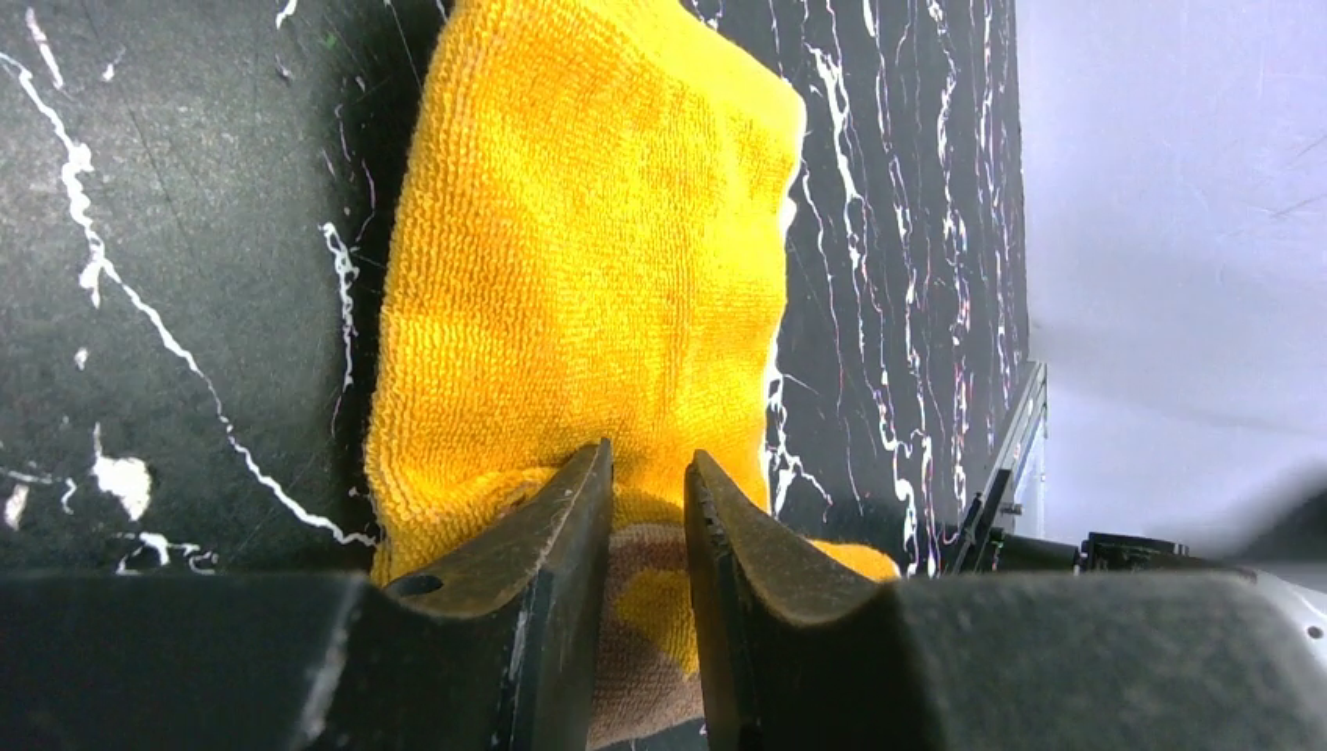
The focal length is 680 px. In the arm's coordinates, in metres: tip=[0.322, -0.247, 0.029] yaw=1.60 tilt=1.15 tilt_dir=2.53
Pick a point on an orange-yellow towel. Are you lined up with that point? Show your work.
Orange-yellow towel: pixel (582, 305)
Spot straight below the gripper: (626, 465)
Gap right in the picture ≈ -0.019 m
Gap up in the picture ≈ 0.035 m
Picture right, in the arm's axes = (cos(yaw), sin(yaw)) = (cos(1.60), sin(1.60)) = (-0.029, 1.000)
Picture up, in the arm's axes = (-sin(yaw), cos(yaw)) = (-1.000, -0.029)
Move = gap right · picture right + gap up · picture up = -0.019 · (-0.029, 1.000) + 0.035 · (-1.000, -0.029) = (-0.034, -0.020) m
Goal = tip + move = (0.322, -0.247) + (-0.034, -0.020) = (0.288, -0.267) m
Distance to move = √((-0.034)² + (-0.020)²) = 0.039 m
Lined up (within 0.02 m)? 0.039 ≥ 0.02, so no
